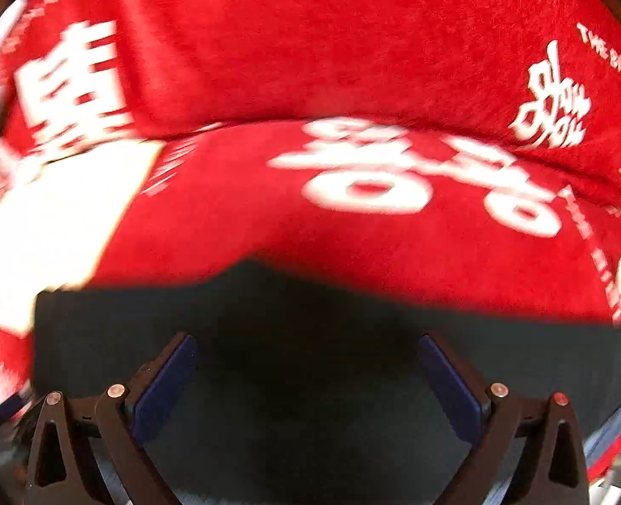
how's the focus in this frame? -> A bit soft and blurry
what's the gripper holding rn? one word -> Nothing
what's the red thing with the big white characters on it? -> It's soft red fabric printed with white Korean lettering.
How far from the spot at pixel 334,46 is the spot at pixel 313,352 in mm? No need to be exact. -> About 317 millimeters
